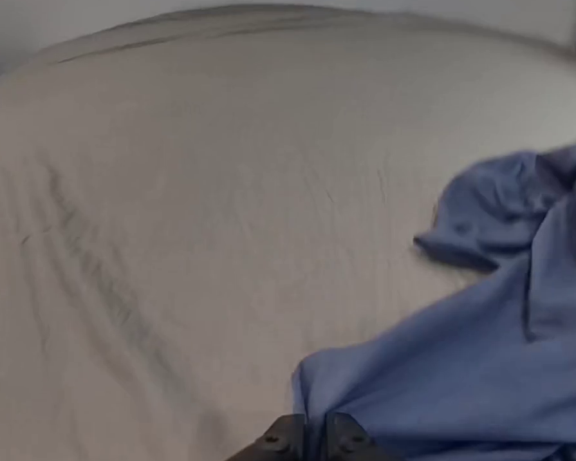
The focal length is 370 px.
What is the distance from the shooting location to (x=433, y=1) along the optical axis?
99.5 cm

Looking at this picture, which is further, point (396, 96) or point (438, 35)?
point (438, 35)

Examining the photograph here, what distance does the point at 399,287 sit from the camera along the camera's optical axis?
0.818ft

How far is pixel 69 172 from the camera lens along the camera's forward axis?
0.369 m

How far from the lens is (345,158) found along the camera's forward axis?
387mm

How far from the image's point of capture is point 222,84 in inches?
22.67

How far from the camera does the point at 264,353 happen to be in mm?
209

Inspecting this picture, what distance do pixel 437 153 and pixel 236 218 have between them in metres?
0.257

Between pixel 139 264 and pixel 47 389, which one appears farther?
pixel 139 264

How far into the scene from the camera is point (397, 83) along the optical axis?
61.3 cm

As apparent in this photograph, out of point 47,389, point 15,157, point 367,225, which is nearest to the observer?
point 47,389

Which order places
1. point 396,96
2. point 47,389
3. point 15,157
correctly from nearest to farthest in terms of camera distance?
1. point 47,389
2. point 15,157
3. point 396,96

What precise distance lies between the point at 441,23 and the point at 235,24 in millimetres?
672

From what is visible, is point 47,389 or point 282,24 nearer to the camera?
point 47,389

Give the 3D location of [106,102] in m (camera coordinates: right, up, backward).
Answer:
(-0.301, 0.215, -0.539)

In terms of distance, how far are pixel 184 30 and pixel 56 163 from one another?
2.462 ft

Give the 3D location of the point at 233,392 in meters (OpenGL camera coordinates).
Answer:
(-0.032, -0.089, -0.189)

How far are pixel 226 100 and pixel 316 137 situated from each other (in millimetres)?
175

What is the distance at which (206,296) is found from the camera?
24.0 cm

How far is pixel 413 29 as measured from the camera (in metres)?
1.046

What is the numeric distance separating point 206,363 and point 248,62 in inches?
25.31

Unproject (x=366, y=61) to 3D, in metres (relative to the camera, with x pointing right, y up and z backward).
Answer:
(0.162, 0.364, -0.720)

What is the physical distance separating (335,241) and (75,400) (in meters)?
0.215
